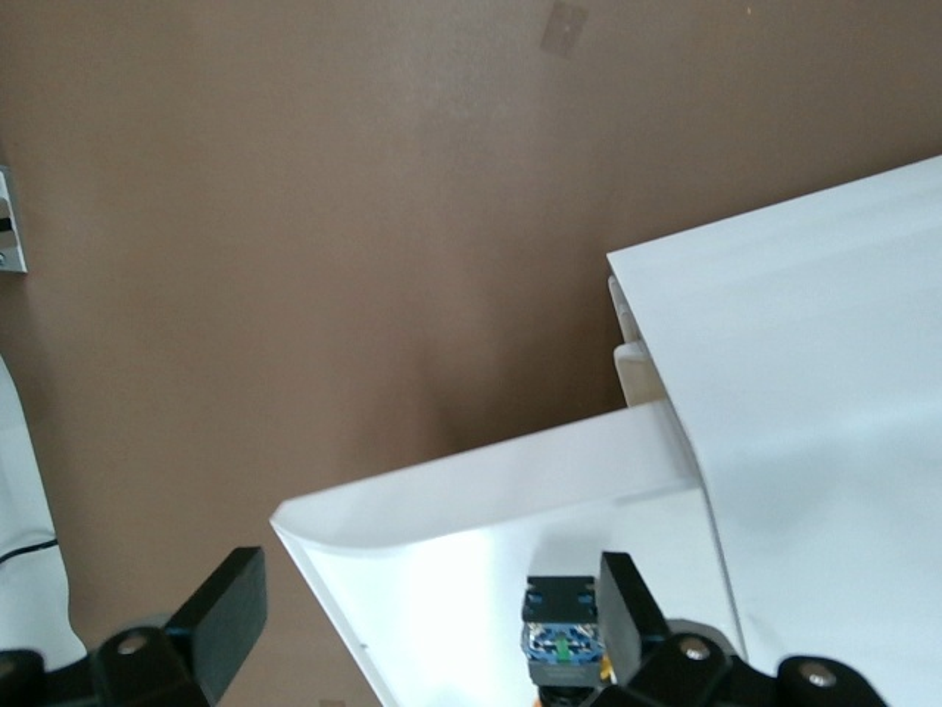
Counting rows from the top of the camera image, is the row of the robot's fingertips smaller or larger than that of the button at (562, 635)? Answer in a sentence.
The row number is smaller for the robot's fingertips.
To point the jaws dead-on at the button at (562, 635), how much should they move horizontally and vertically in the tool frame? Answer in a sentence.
The alignment correction needed for the button at (562, 635) in the end effector's frame is 2.0 inches to the right and 2.9 inches down.
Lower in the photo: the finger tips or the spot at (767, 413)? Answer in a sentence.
The finger tips are lower in the photo.
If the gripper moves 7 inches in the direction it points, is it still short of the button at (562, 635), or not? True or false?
False
